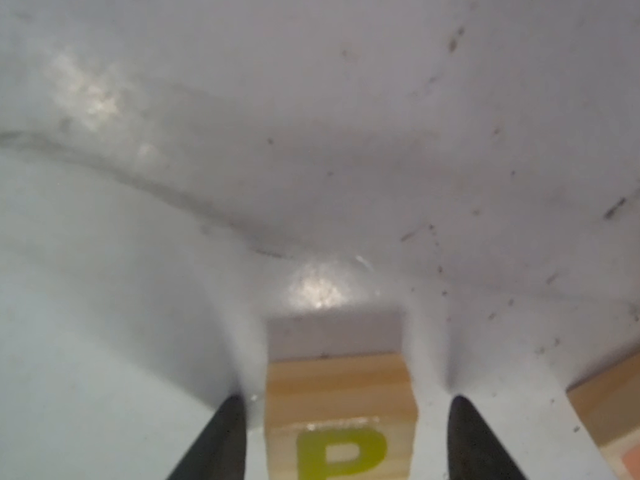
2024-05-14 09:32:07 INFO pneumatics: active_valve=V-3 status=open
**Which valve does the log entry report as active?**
The log entry reports V-3 as the active valve.

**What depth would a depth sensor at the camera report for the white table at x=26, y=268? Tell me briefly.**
In this image, the depth of the white table at x=26, y=268 is roughly 7.8 cm.

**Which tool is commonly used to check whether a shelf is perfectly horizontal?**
A spirit level

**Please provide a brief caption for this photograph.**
Lettered block between two dark gripper fingers

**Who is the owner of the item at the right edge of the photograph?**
The photograph cannot show that.

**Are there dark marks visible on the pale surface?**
Yes, several dark marks are visible on the surface.

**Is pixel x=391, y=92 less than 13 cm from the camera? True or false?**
true

